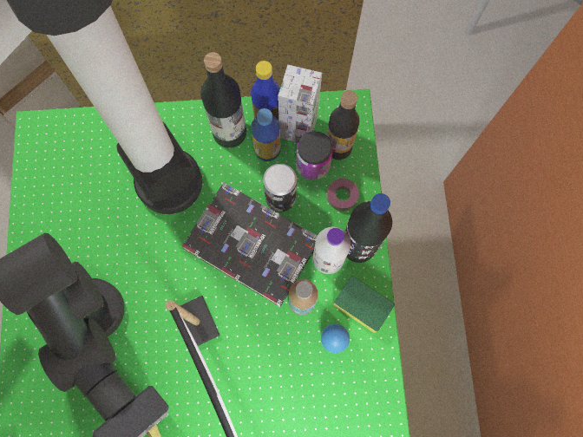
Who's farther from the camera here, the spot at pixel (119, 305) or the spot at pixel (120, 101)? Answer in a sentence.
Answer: The spot at pixel (119, 305) is further.
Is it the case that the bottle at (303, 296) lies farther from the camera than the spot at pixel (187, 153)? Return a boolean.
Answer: false
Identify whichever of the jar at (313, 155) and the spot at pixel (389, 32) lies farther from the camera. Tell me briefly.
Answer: Looks like the spot at pixel (389, 32).
